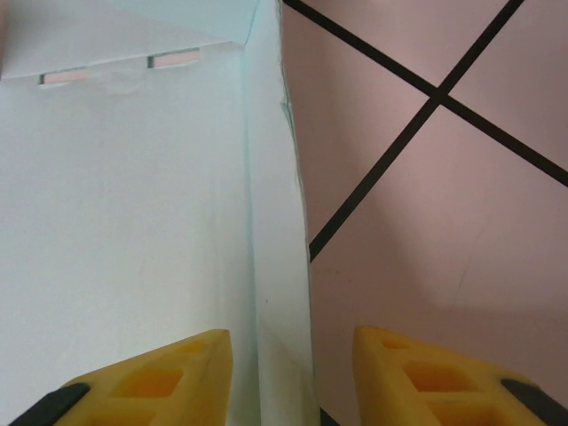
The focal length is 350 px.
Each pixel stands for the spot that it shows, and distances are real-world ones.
The straight-line distance between the spot at pixel (289, 150) and the spot at pixel (380, 272) is 4.7 cm.
The estimated depth of the spot at pixel (84, 377) from the camera is 6.7 cm.
The box at (134, 196) sits 12.3 cm from the camera.
Of the spot at pixel (66, 122) and the spot at pixel (528, 102), the lower depth value goes to the spot at pixel (528, 102).
